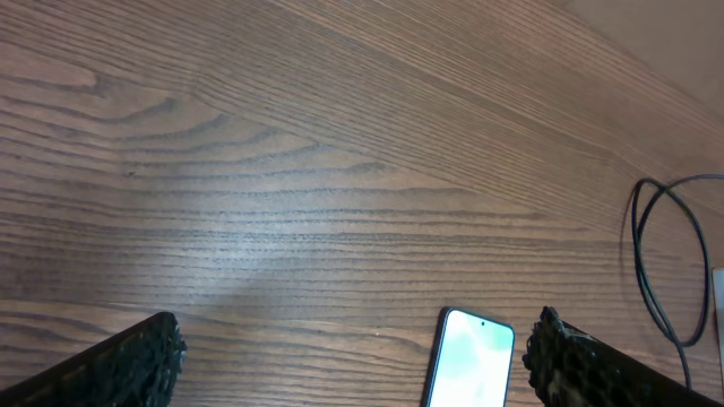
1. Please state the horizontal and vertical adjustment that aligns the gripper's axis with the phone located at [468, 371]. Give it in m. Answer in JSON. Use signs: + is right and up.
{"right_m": 0.082, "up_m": -0.166}
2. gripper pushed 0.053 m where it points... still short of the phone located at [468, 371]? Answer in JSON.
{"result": true}
